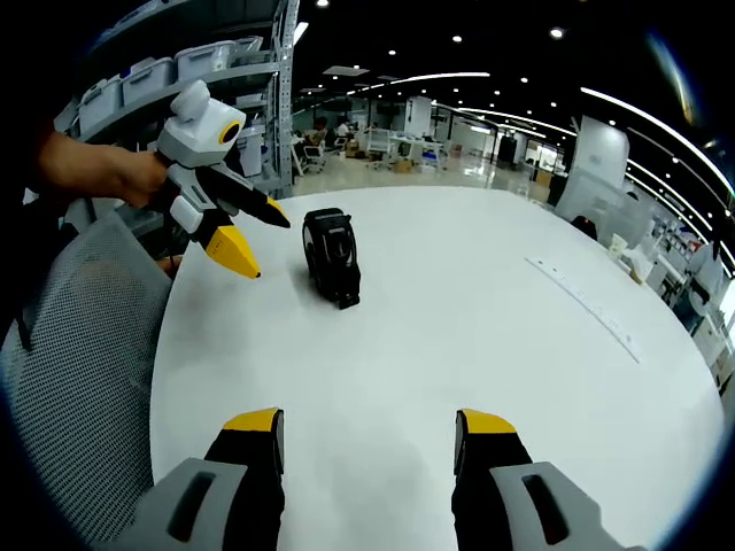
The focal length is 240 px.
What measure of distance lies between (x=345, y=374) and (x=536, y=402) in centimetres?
18.1

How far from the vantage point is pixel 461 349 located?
0.726 feet

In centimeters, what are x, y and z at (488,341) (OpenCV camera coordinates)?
(12.2, 5.0, 23.0)

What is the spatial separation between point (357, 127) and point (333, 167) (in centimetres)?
155.5

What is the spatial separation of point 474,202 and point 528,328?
50.5cm

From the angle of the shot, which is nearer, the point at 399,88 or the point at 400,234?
the point at 400,234

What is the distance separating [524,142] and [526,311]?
21.850 ft

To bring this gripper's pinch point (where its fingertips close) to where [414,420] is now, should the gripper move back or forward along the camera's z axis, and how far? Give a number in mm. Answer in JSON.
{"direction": "forward", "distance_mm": 40}

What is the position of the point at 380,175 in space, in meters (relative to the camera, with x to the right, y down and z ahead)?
(0.161, -2.059, 3.876)

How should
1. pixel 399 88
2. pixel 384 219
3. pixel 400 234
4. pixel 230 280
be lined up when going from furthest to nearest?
pixel 399 88 > pixel 384 219 > pixel 400 234 > pixel 230 280

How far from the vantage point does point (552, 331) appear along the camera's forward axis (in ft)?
0.800

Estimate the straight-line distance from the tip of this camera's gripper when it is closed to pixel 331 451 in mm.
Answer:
61

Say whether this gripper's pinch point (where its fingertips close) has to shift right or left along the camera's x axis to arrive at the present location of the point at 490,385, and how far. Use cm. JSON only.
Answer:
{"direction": "right", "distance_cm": 10.4}

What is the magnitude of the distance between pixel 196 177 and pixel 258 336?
0.548 ft

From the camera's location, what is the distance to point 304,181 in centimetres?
343.8

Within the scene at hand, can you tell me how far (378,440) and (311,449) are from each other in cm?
4.8

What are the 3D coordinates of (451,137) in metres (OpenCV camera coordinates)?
(1.910, -3.713, 4.683)

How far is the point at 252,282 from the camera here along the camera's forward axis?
28.4 centimetres

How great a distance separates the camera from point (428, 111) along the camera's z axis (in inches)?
182.88

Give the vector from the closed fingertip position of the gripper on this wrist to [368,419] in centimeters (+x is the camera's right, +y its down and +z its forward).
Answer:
(-0.7, 3.3, 3.9)

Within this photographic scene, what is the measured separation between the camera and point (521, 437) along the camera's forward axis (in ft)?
0.480

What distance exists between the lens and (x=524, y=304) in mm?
281

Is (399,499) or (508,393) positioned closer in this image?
(399,499)

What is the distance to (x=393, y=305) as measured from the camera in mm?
265

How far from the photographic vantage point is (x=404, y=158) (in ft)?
14.058

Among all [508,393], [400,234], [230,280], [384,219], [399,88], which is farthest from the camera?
[399,88]

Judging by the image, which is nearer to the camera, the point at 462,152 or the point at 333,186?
the point at 333,186
